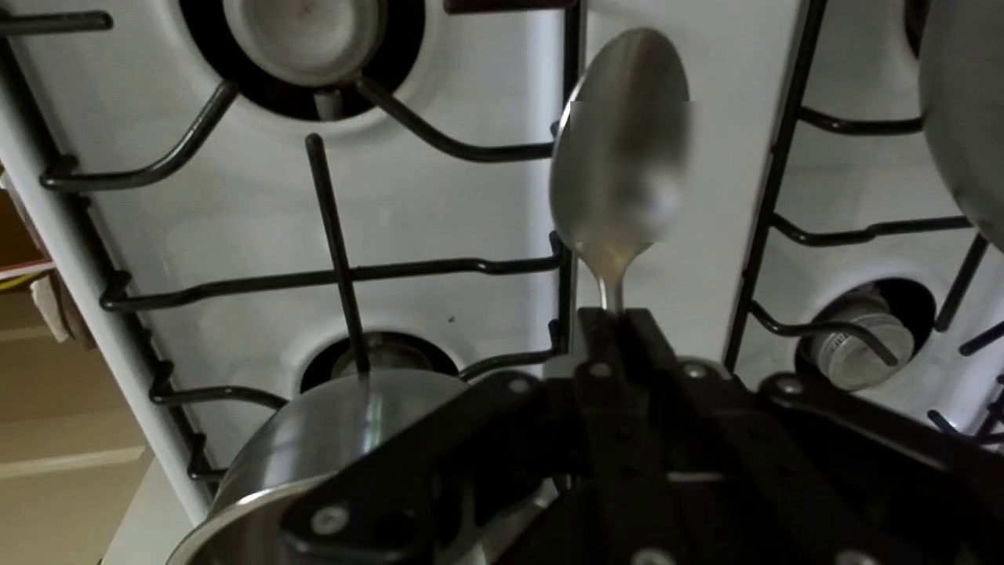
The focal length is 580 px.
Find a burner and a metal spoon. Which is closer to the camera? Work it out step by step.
Burner: at (284, 83), depth: about 26.3 cm
Metal spoon: at (622, 132), depth: about 16.8 cm
Compare the depths: 16.8 < 26.3
Answer: metal spoon
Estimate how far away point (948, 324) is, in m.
0.341
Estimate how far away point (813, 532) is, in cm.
7.4
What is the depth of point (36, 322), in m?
1.135
